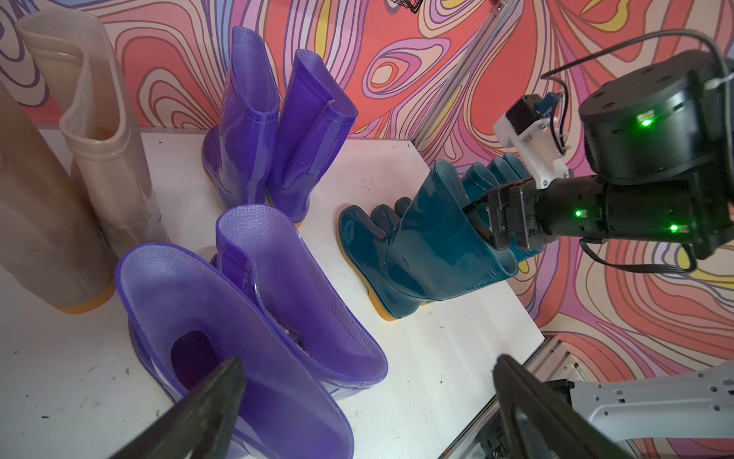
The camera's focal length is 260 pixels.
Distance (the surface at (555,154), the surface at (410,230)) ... 0.204 meters.
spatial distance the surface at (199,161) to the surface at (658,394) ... 0.806 meters.
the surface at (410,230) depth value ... 0.406 meters.
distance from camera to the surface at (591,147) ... 0.212 meters.
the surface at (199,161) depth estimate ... 0.522 meters.
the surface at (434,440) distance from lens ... 0.425 meters.
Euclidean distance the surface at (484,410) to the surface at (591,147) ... 0.488 meters.
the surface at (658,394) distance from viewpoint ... 0.324 meters.
